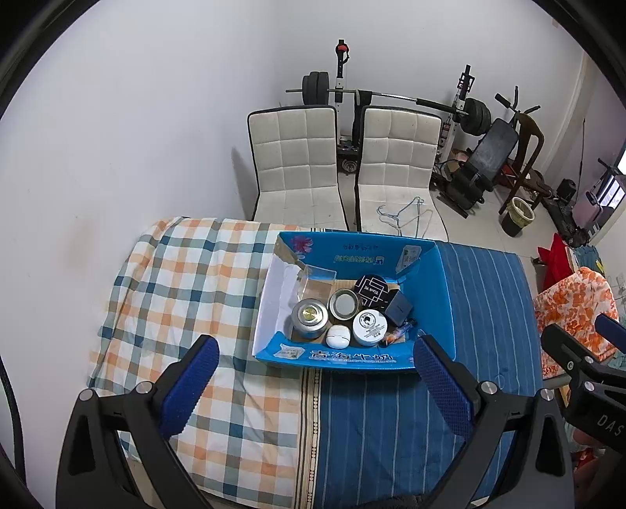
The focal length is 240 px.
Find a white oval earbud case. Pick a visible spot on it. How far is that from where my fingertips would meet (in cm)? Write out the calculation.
Where the fingertips would meet: pixel (314, 329), depth ≈ 13.1 cm
White oval earbud case: pixel (337, 337), depth ≈ 43.3 cm
Forward = object depth − fingertip depth = 43.3 − 13.1 = 30.2 cm
Right of the fingertips ≈ 4.2 cm
Down from the fingertips ≈ 9.7 cm
Straight-line distance = √(forward² + right² + down²) = √(30.2² + 4.2² + 9.7²) = 32.0 cm
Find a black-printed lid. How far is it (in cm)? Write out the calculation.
Pixel: (369, 327)
Edges: (352, 328), (387, 328)
Apparent size = 387 − 352 = 35 px
Physical size ≈ 6.7 cm
Depth = focal length × physical size / apparent size = 240 × 6.7 / 35 = 45.9 cm
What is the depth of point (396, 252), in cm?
47.2
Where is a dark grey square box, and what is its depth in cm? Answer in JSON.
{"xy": [400, 308], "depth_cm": 44.4}
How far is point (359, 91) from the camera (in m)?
1.38
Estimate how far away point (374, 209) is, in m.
1.04
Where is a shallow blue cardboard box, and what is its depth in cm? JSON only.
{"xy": [443, 290], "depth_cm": 39.7}
